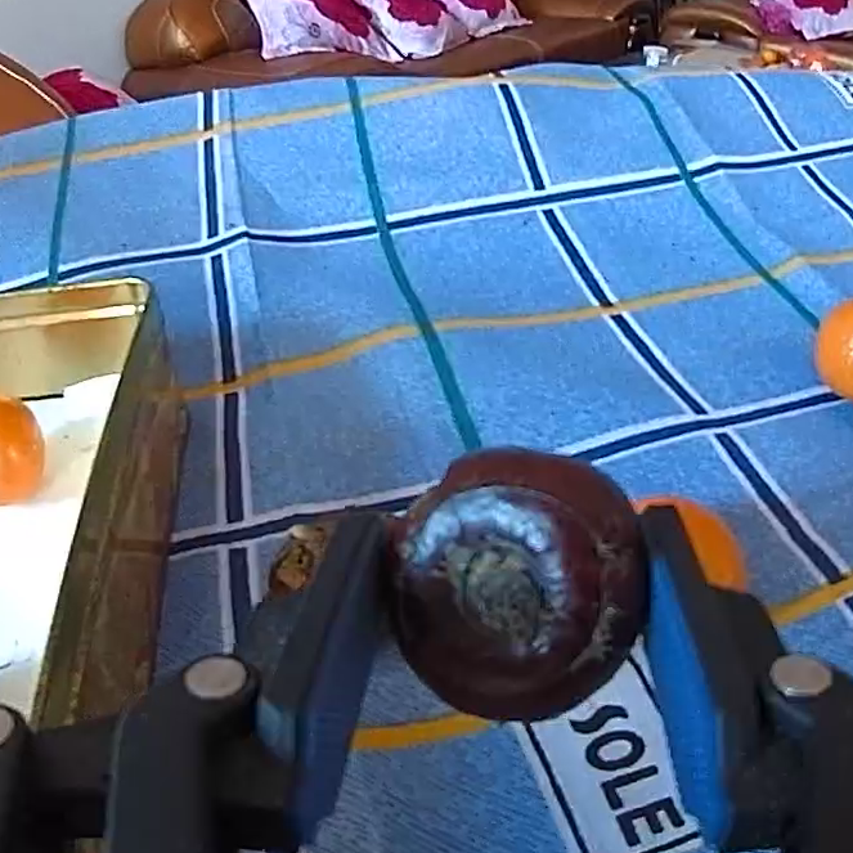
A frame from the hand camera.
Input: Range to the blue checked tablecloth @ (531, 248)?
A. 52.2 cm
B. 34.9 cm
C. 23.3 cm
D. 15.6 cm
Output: B
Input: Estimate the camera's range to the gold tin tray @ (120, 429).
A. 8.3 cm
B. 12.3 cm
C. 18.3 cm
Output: C
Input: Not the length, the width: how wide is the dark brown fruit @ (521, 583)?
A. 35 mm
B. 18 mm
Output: A
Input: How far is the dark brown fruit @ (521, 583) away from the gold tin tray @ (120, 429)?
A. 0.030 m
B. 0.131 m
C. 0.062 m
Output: B
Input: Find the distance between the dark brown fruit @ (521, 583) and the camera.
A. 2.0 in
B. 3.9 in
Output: B
